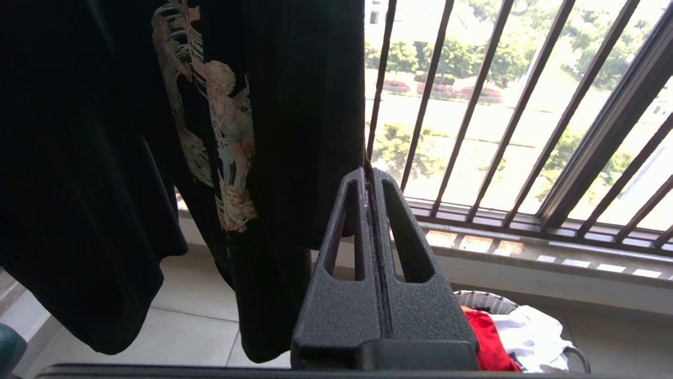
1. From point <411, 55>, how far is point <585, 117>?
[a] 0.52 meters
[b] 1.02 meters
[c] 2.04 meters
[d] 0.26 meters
a
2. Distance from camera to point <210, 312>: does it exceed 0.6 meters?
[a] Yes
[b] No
a
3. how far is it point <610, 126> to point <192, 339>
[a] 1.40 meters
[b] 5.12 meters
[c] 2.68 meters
a
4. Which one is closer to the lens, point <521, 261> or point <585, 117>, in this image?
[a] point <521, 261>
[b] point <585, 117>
b
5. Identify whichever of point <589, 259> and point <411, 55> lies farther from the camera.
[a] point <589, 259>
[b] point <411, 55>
a
